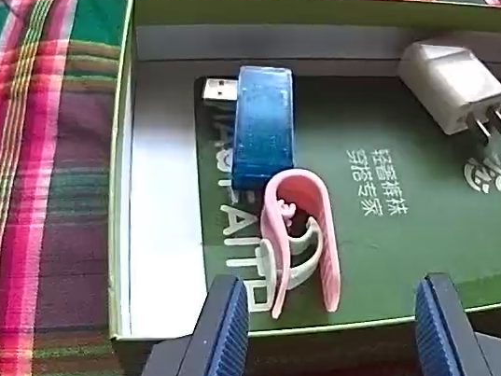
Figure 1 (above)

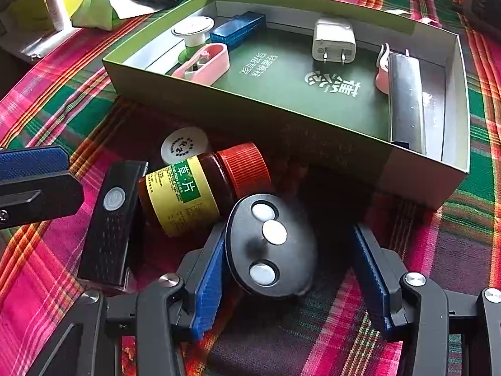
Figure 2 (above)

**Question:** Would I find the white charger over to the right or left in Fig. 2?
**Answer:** right

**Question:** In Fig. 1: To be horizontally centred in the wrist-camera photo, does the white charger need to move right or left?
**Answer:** left

